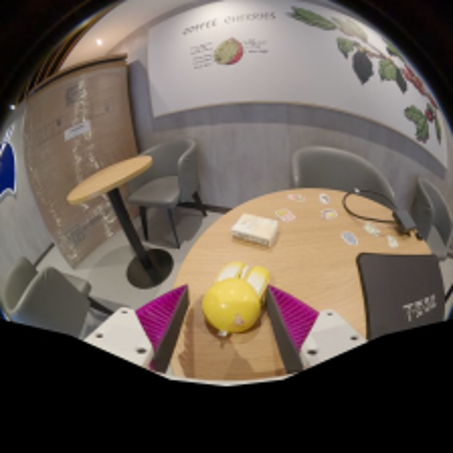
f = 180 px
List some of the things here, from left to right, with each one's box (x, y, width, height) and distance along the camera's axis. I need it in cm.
small round wooden table: [67, 156, 107, 133], 125.6 cm
gray chair: [127, 140, 79, 109], 150.0 cm
small round wooden table: [170, 188, 261, 192], 23.8 cm
yellow toy: [202, 261, 67, 75], 15.4 cm
small sticker: [275, 208, 20, 14], 33.1 cm
gray chair: [291, 146, 103, 62], 87.5 cm
small sticker: [322, 208, 16, 12], 31.6 cm
small sticker: [342, 231, 16, 14], 25.6 cm
small sticker: [364, 222, 16, 15], 26.2 cm

